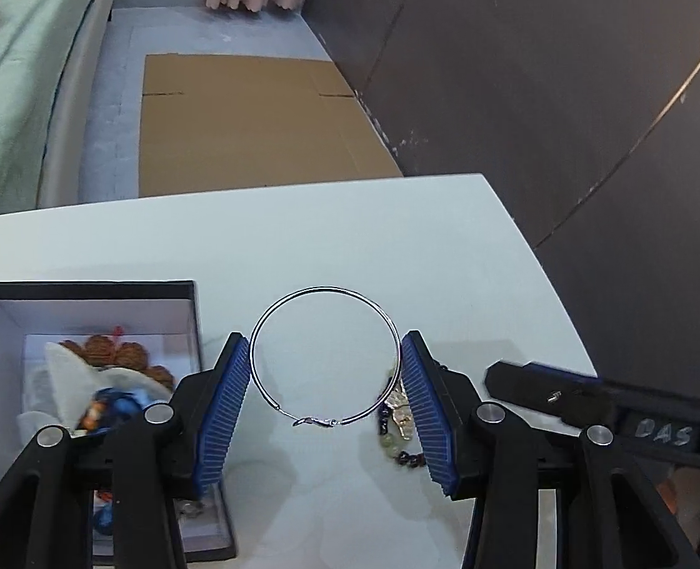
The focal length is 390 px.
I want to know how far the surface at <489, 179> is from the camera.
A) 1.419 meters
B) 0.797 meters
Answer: B
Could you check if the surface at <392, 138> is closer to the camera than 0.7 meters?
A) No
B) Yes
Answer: A
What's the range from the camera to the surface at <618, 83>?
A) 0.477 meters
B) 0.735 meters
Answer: A
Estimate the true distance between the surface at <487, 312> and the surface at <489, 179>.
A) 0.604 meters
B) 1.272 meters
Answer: A
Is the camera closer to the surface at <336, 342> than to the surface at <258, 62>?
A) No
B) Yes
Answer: B
